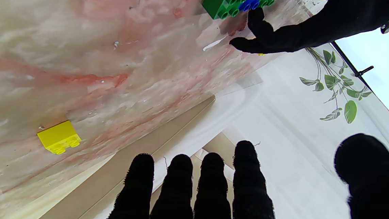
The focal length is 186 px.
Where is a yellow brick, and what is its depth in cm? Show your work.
Pixel: (59, 136)
Endpoints: (53, 125), (65, 150)
Apparent size = sqrt((65 - 53)^2 + (150 - 125)^2) = 28 px
Physical size ≈ 3.3 cm
Depth = focal length * physical size / apparent size = 186 * 3.3 / 28 = 21.9 cm
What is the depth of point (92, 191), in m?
0.447
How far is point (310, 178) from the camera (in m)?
0.672
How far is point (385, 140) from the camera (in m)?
0.866
